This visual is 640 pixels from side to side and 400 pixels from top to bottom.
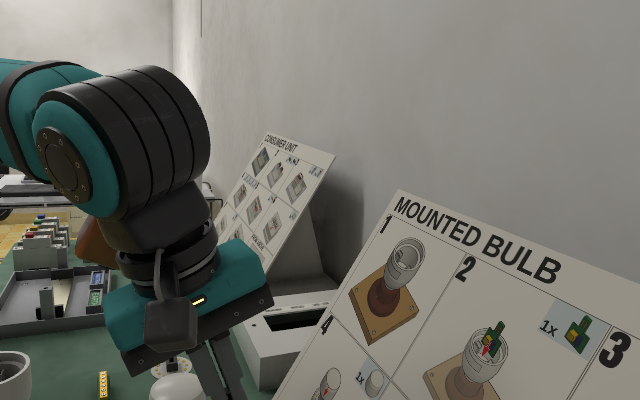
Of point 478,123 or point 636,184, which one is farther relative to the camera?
point 478,123

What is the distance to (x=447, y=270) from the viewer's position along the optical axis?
41.1 centimetres

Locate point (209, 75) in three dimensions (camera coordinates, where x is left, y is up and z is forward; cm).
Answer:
(54.3, 61.2, 223.5)

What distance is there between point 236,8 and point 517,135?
143.0cm

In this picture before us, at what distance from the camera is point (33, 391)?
544 mm

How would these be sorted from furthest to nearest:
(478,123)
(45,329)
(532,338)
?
(45,329), (478,123), (532,338)

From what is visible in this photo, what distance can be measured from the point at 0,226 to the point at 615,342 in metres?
4.324

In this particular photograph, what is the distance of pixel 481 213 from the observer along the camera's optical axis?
1.766 feet

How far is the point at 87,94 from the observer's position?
25.1 centimetres

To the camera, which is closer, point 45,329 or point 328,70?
point 45,329

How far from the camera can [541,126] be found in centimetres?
45.7

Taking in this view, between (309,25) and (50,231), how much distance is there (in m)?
0.696

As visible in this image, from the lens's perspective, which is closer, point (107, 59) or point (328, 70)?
point (328, 70)

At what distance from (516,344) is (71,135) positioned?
0.319m

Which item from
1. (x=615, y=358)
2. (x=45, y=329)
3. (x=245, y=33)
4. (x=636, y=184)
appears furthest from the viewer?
(x=245, y=33)

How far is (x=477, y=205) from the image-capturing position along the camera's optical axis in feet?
1.785

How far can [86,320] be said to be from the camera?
26.97 inches

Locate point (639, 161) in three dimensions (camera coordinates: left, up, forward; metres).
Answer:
(-0.260, 0.031, 0.370)

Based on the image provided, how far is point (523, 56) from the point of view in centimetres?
47.4

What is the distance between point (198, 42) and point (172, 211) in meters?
2.466

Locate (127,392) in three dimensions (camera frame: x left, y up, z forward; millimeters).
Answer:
(234, -234, 553)

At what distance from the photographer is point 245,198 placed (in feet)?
3.451

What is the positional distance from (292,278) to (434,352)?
21.50 inches
